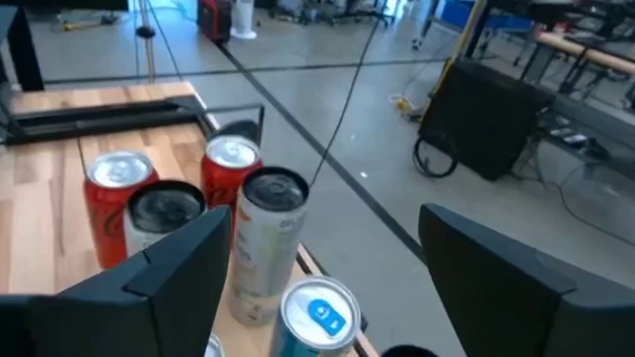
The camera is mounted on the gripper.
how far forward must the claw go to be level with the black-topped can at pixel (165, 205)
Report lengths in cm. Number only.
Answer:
13.8
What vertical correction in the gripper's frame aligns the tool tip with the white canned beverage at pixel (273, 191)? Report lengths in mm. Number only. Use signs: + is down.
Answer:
75
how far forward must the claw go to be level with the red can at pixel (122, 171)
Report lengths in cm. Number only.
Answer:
20.8
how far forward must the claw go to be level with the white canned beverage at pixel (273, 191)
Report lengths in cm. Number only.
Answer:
16.9
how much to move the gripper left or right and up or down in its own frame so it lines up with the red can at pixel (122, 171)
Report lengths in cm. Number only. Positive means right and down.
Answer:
(-16.6, 7.4)
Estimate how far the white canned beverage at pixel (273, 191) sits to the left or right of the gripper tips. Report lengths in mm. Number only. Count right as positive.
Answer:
-28
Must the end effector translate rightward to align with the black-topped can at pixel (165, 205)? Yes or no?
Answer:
No
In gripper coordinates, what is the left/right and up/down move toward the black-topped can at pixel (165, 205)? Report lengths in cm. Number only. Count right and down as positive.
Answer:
(-10.3, 7.1)
